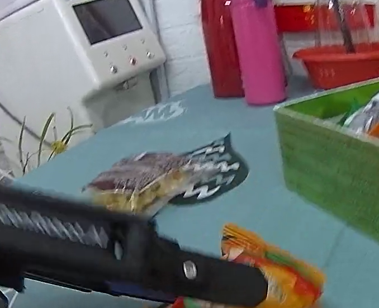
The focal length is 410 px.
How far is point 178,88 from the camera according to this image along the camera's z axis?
960mm

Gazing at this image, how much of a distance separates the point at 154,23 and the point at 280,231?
74.6 cm

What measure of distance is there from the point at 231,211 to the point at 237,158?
115 millimetres

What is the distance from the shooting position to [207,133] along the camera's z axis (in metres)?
0.540

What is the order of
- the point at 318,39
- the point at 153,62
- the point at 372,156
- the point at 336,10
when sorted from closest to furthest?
the point at 372,156
the point at 336,10
the point at 318,39
the point at 153,62

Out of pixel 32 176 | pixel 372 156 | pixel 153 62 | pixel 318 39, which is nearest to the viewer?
pixel 372 156

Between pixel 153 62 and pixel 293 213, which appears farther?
pixel 153 62

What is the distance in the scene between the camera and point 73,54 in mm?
766

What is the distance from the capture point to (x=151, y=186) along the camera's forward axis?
1.153ft

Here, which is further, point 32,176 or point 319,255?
point 32,176

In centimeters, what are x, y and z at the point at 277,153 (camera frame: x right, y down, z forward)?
(8.8, -0.1, 41.5)

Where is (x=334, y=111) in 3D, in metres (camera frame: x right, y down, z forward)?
(0.118, -0.037, 0.331)

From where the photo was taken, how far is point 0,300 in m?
0.151

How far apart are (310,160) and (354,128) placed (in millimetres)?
40

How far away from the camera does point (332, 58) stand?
0.559 meters

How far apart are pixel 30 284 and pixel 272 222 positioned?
18.9 centimetres

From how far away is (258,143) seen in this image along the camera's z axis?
0.451 m

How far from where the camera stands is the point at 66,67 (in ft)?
2.597

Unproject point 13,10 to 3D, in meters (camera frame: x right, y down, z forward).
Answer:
(-0.409, -0.339, 0.858)

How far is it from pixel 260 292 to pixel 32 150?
35.58 inches

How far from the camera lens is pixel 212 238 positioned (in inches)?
11.43

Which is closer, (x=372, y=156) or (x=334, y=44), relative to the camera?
(x=372, y=156)

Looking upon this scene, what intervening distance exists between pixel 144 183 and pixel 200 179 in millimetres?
67
